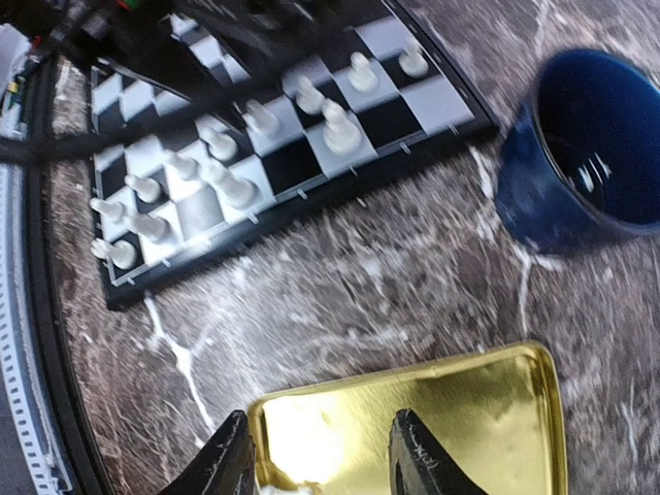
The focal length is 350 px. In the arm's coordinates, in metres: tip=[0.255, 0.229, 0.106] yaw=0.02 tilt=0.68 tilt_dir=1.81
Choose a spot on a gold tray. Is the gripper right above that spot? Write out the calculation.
Gold tray: pixel (485, 413)
Going straight down, the gripper lands at: (353, 378)
Error right in the image ≈ 0.074 m
Error up in the image ≈ -0.022 m
Image right, in the arm's axes = (cos(yaw), sin(yaw)) = (cos(0.02), sin(0.02)) = (1.000, 0.020)
Image up, in the arm's axes = (-sin(yaw), cos(yaw)) = (-0.020, 1.000)
Move = error right × image right + error up × image up = 0.074 × (1.000, 0.020) + (-0.022) × (-0.020, 1.000) = (0.074, -0.021) m
Goal = tip + move = (0.255, 0.229) + (0.074, -0.021) = (0.329, 0.208) m
Length of the move = √(0.074² + (-0.021)²) = 0.077 m
Lined up (within 0.02 m)? 0.077 ≥ 0.02, so no
